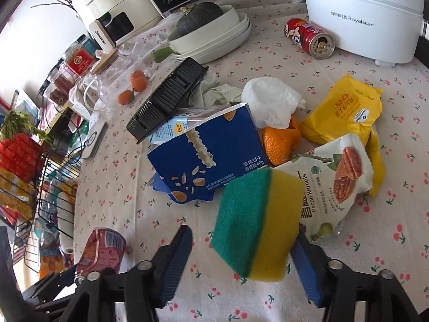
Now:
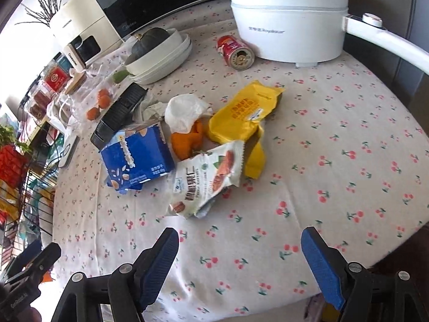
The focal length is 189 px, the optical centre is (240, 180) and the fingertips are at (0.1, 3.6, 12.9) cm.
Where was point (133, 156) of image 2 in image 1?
[212, 152]
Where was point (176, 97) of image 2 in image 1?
[256, 80]
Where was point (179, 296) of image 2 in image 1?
out of view
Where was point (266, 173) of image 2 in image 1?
[382, 190]
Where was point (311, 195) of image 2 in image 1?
[420, 217]
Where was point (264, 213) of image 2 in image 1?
[382, 238]
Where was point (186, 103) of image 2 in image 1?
[273, 88]
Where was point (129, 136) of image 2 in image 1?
[202, 124]
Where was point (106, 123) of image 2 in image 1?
[155, 106]
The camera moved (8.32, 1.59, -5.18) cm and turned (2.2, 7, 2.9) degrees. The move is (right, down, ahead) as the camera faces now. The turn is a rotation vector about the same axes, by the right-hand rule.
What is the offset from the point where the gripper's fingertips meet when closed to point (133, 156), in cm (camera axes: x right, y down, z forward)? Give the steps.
Match in image 1: (212, 152)
Lens distortion: too large to triangulate
Depth ≈ 19.6 cm
Right of the camera ≈ -12.6 cm
Down from the camera ≈ -2.8 cm
Offset = (right, down, depth) - fingertips = (-12.6, -2.8, 19.6) - (0.1, 3.6, 12.9) = (-12.7, -6.4, 6.7) cm
Between the fingers? no
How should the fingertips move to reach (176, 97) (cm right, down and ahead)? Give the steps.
Match in image 1: (256, 80)
Lens distortion: too large to triangulate
Depth ≈ 24.5 cm
Right of the camera ≈ -9.4 cm
Down from the camera ≈ -12.0 cm
Offset = (right, down, depth) - fingertips = (-9.4, -12.0, 24.5) - (0.1, 3.6, 12.9) = (-9.5, -15.6, 11.6) cm
Between the fingers? no
